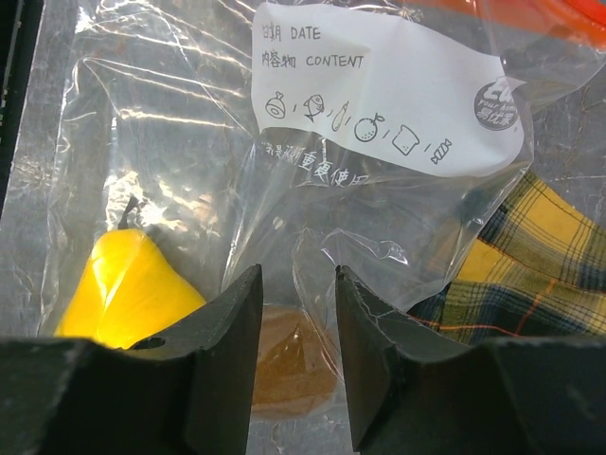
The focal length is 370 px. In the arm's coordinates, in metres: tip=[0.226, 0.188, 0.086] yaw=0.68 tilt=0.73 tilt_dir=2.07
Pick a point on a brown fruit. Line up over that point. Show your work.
Brown fruit: at (289, 365)
Going straight down, the gripper lands at: (279, 234)
Offset right in the picture ≈ 0.001 m
Offset up in the picture ≈ -0.062 m
Picture right, in the arm's axes = (cos(yaw), sin(yaw)) = (cos(0.68), sin(0.68)) = (0.778, 0.629)
Picture up, in the arm's axes = (-sin(yaw), cos(yaw)) = (-0.629, 0.778)
Move = offset right × picture right + offset up × picture up = 0.001 × (0.778, 0.629) + (-0.062) × (-0.629, 0.778) = (0.040, -0.048) m
Target = tip + move = (0.226, 0.188) + (0.040, -0.048) = (0.266, 0.140) m
Length of the move = √(0.040² + (-0.048)²) = 0.062 m
Lined up before the move (within 0.02 m)? 0.062 ≥ 0.02, so no
